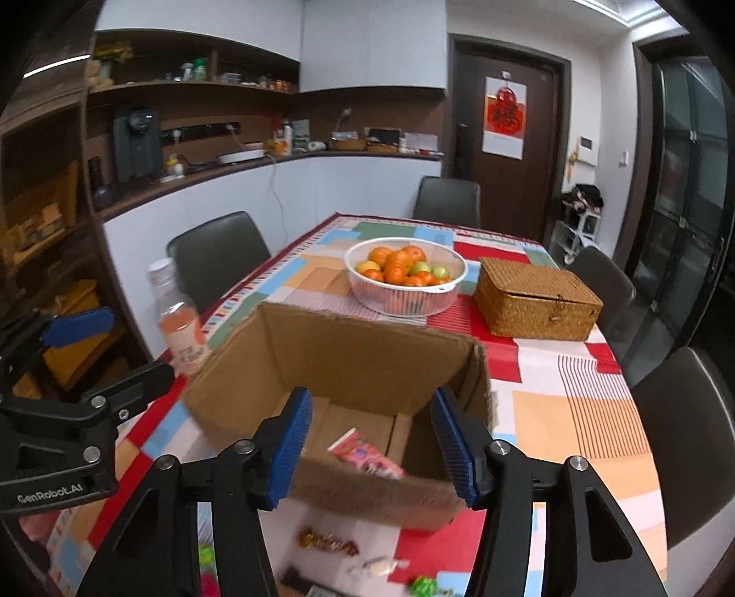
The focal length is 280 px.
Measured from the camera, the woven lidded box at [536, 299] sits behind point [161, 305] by 13.0 cm.
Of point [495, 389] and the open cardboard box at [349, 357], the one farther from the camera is point [495, 389].
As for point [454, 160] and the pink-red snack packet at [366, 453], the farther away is point [454, 160].
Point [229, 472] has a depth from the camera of 6.3 cm.
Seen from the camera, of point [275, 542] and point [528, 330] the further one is point [528, 330].
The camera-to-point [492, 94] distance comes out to 156.6 cm.
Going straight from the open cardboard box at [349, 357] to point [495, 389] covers 23.9 cm.
